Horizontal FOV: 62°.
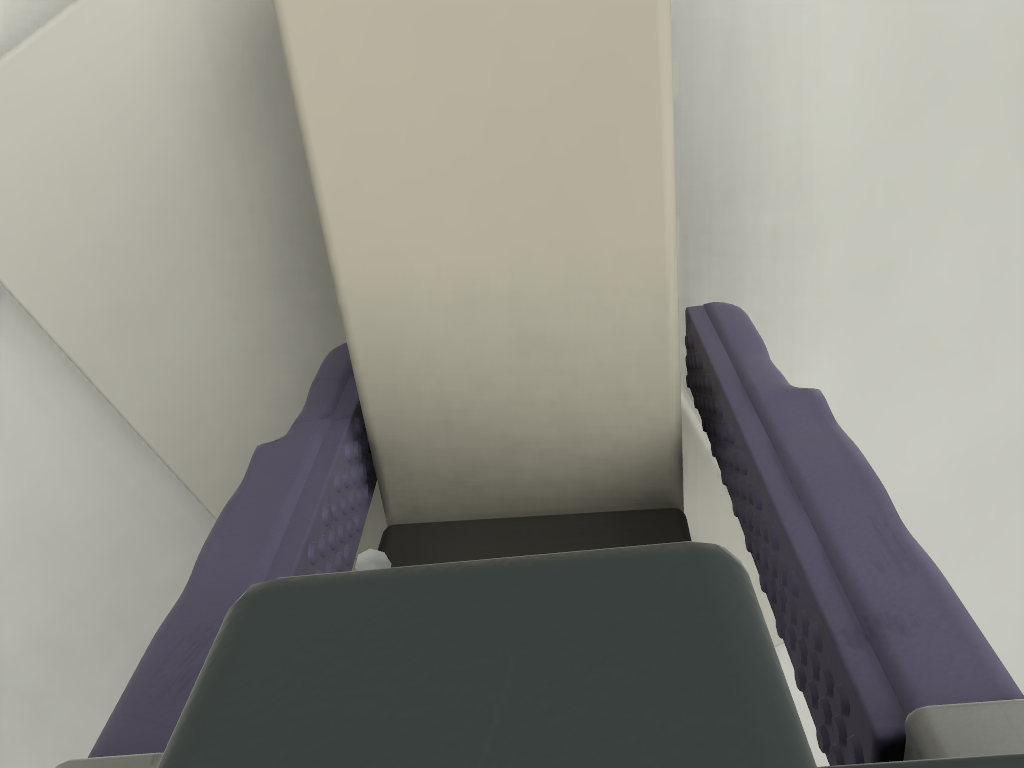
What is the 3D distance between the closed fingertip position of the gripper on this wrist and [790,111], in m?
0.08

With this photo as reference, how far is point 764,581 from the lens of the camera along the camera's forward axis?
4.39 inches

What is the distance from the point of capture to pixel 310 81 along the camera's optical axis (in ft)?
0.36

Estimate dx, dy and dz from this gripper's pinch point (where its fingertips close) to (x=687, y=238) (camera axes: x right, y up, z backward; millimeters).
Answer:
(35, 28, -24)

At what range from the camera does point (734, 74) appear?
176 mm

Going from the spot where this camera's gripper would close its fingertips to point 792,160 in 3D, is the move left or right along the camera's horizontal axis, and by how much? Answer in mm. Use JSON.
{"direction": "right", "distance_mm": 56}

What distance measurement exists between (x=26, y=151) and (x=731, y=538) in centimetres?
18.4

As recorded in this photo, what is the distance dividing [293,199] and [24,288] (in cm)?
6.6

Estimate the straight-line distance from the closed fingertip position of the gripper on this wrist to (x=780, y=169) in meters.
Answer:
0.07

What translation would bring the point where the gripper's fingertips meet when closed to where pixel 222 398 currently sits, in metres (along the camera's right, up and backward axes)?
(-0.073, -0.008, -0.031)

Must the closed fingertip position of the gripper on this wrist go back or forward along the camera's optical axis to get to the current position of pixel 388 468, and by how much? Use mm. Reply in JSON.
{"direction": "back", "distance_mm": 32}

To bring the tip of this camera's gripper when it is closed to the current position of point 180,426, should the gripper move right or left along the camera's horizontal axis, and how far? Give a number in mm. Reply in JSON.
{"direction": "left", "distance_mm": 85}

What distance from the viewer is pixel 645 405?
12.9 cm

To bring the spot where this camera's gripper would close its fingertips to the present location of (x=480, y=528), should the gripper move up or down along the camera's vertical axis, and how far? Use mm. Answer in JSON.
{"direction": "down", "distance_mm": 28}

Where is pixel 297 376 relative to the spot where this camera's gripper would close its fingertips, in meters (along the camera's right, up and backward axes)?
(-0.055, -0.003, -0.028)

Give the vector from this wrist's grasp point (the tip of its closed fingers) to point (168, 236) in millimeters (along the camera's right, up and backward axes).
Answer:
(-79, 27, -14)

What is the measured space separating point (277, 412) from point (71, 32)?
3.50 inches

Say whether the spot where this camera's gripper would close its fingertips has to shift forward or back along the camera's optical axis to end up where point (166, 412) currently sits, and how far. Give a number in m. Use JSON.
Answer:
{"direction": "forward", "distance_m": 0.033}

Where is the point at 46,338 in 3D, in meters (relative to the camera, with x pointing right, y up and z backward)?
(-0.114, 0.011, -0.207)

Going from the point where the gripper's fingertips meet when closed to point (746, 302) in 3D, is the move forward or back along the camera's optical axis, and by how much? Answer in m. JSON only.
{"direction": "forward", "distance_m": 0.030}
